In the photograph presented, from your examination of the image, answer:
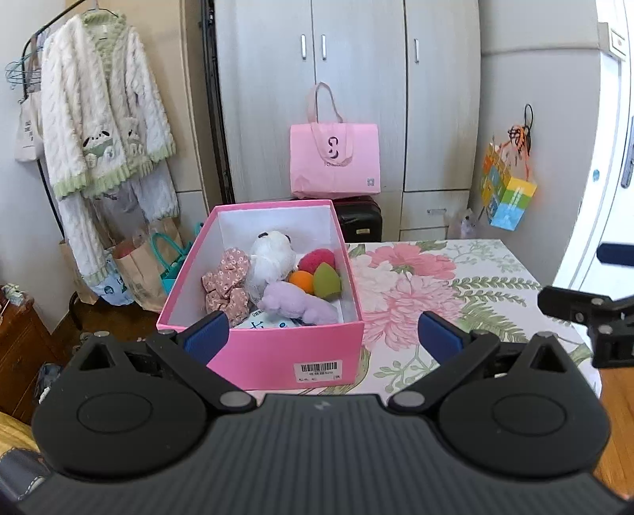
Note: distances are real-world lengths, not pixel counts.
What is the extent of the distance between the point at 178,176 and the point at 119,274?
51.3 centimetres

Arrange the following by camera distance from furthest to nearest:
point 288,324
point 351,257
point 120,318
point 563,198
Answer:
point 120,318 → point 563,198 → point 351,257 → point 288,324

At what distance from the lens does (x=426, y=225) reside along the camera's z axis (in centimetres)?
132.4

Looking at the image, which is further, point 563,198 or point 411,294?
point 563,198

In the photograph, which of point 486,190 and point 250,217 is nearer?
point 250,217

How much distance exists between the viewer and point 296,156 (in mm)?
1005

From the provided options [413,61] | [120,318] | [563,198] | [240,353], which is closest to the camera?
[240,353]

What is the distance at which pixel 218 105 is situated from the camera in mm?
1019

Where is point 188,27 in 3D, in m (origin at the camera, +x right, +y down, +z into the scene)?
(-0.557, -0.913, 0.905)

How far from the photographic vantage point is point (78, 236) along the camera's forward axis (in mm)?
735

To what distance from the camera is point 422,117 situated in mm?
1060

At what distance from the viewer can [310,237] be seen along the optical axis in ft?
1.746

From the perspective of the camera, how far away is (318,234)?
20.82 inches

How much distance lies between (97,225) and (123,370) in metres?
1.607

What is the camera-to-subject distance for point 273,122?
1.034 m

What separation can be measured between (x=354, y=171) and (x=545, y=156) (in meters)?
0.665

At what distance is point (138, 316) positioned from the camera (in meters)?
1.290

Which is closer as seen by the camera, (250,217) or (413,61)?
(250,217)

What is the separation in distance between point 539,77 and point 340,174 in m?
0.797

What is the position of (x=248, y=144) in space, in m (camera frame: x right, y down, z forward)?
(-0.274, -0.385, 1.067)

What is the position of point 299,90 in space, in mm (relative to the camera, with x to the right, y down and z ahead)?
(-77, -562, 980)

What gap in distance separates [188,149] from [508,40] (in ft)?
4.566

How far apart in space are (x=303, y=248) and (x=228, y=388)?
481 millimetres
